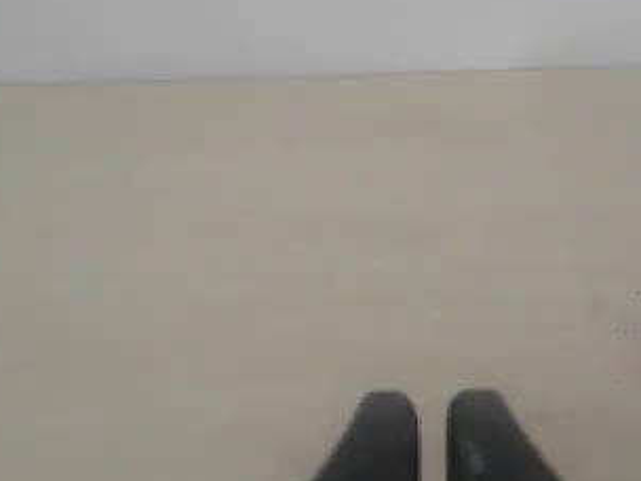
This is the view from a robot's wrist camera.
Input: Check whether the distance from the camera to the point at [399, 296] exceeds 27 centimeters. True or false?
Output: true
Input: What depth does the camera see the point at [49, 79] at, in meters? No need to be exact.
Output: 0.73
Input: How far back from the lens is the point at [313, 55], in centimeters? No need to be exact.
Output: 69
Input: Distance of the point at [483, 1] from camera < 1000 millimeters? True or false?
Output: true
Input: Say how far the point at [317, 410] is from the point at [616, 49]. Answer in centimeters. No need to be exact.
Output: 36
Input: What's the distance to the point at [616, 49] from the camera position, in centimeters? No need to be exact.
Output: 65
